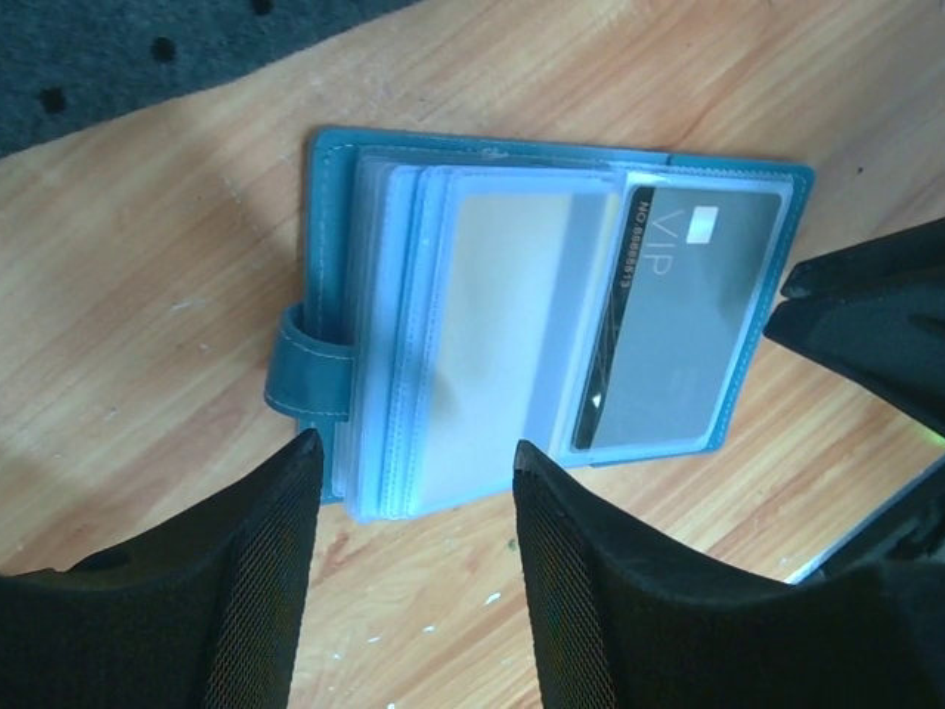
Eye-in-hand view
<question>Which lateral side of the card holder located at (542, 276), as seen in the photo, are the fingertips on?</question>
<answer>left</answer>
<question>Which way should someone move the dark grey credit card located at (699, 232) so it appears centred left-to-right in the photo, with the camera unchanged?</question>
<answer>left</answer>
